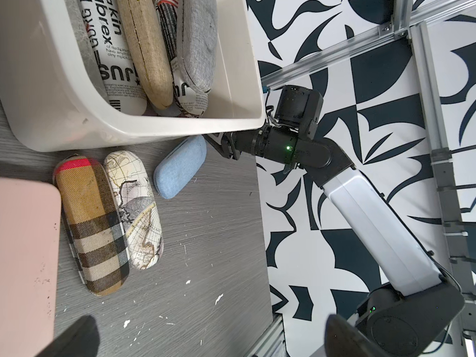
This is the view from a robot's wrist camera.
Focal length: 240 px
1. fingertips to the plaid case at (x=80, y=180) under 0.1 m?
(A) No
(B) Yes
(A)
